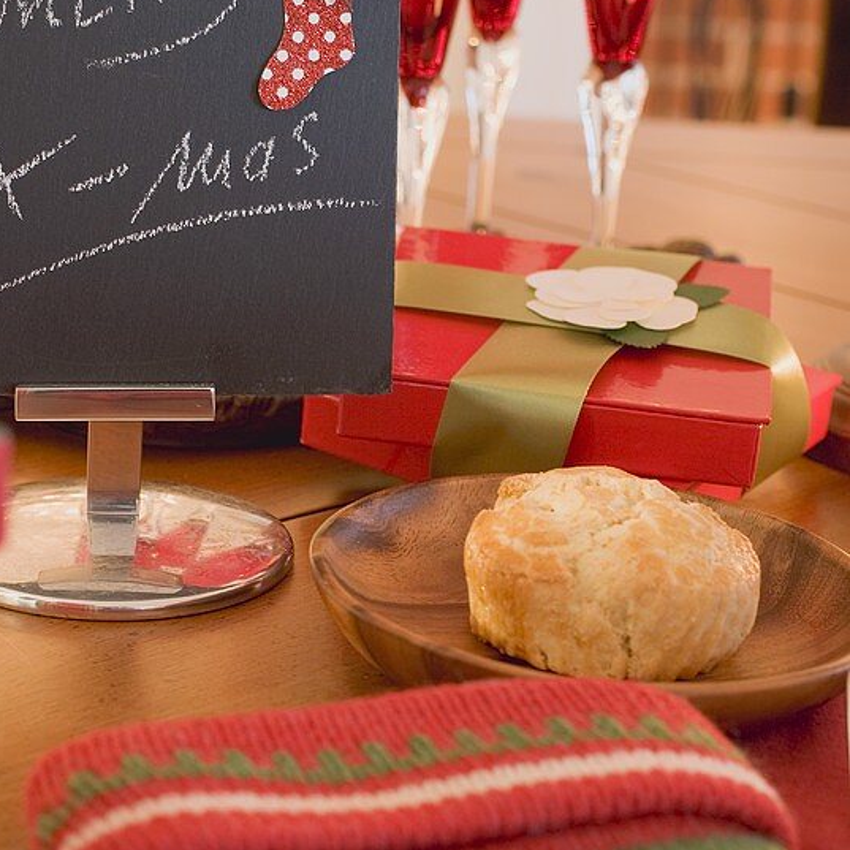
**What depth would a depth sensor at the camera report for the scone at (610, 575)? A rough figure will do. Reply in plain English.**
The camera is 0.76 meters from the scone at (610, 575).

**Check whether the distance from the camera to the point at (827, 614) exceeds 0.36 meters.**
Yes.

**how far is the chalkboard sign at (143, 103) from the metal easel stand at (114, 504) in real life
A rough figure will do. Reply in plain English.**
Just about 0.12 meters.

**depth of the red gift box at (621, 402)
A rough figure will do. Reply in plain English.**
I'd say 0.89 meters.

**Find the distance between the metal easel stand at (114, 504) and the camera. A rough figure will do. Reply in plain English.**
0.87 meters, roughly.

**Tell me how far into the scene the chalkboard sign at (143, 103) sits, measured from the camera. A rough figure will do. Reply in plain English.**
Roughly 0.82 meters from the viewpoint.

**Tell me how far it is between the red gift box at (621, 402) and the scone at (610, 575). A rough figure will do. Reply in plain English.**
They're about 0.14 meters apart.

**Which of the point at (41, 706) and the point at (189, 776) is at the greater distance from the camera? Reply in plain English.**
The point at (41, 706) is further away.

